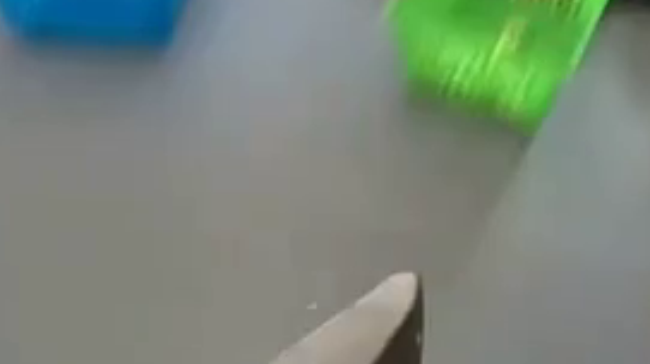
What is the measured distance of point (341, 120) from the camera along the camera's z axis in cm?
45.4

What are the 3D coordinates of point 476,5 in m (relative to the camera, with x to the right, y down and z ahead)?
(0.106, -0.123, 0.533)

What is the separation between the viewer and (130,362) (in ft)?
1.140

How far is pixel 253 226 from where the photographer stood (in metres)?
0.400

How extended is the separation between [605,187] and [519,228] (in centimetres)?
6.2

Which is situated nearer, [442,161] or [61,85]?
[442,161]

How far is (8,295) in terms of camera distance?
0.372 m

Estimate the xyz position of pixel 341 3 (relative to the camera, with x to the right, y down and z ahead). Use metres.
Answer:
(0.013, -0.121, 0.535)

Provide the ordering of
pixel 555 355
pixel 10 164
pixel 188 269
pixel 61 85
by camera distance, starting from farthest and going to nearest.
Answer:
pixel 61 85 → pixel 10 164 → pixel 188 269 → pixel 555 355

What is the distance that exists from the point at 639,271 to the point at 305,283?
0.167 metres

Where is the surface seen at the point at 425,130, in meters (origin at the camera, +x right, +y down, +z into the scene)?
(0.059, -0.030, 0.449)

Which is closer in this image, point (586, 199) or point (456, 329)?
point (456, 329)

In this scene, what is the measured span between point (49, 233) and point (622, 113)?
326 mm

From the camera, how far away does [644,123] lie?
1.493 feet

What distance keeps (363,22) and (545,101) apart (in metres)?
0.152

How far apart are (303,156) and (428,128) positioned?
0.075 meters

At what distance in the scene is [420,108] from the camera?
18.21 inches

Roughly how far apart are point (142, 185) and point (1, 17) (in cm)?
17.3

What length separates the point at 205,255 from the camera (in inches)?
15.24

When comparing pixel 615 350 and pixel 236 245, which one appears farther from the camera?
pixel 236 245

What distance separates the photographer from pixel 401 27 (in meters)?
0.435

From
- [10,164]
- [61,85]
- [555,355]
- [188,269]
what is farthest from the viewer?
[61,85]

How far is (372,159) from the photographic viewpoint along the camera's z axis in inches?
17.05
